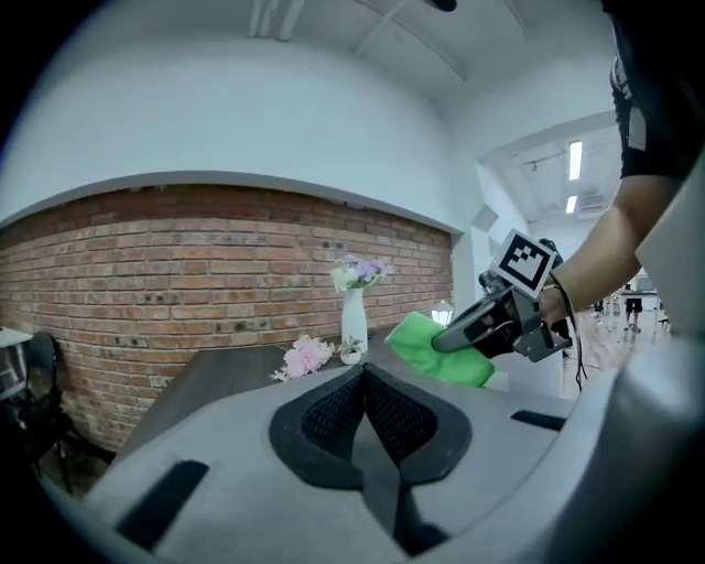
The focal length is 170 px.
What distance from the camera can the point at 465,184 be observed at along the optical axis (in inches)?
45.64

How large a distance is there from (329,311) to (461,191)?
4.712 ft

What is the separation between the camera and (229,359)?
46.0 centimetres

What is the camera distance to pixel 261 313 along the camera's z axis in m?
0.627

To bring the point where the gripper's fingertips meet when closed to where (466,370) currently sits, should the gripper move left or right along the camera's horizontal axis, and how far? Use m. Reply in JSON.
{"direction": "right", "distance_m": 0.142}

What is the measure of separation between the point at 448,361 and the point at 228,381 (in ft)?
1.679

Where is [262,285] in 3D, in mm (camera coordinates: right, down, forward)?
(-394, 14, 635)

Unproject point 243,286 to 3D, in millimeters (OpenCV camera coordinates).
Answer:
(-460, 18, 597)

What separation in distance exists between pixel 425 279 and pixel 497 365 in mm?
800

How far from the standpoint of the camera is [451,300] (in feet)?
4.281

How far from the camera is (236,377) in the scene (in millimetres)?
365

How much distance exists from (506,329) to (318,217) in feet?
2.619

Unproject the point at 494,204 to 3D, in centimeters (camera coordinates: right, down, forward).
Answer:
(121.3, -70.1, 116.4)

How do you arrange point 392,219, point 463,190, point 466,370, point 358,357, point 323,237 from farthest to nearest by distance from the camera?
point 463,190 → point 392,219 → point 323,237 → point 358,357 → point 466,370

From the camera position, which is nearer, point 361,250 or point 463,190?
point 361,250

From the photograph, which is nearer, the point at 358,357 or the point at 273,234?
the point at 358,357

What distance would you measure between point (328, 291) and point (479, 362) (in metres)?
0.671

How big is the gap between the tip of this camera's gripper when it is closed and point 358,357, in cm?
41.7

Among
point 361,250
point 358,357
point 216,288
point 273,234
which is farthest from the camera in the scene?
point 361,250

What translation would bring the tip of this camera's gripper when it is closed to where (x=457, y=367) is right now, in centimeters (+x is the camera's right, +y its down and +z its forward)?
(13.1, 6.6, 8.9)

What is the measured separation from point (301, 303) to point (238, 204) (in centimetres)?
51.4

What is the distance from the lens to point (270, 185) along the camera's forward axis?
590 mm

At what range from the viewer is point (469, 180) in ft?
3.689

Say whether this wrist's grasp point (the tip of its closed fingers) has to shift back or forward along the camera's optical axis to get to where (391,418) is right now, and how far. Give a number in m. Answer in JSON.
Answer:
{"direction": "back", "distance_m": 0.039}

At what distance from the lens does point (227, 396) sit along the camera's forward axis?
282 millimetres

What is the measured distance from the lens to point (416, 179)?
0.940m

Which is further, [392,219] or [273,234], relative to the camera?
[392,219]
